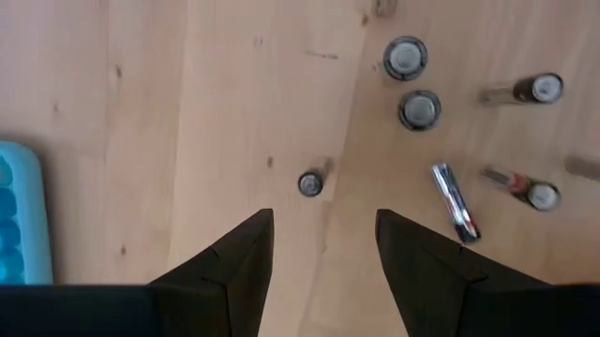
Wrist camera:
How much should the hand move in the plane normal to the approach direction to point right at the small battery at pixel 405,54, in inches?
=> right by 0.9 in, then up by 2.3 in
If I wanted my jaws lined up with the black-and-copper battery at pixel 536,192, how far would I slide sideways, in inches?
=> right by 2.7 in
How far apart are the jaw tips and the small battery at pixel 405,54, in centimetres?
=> 6.3 cm
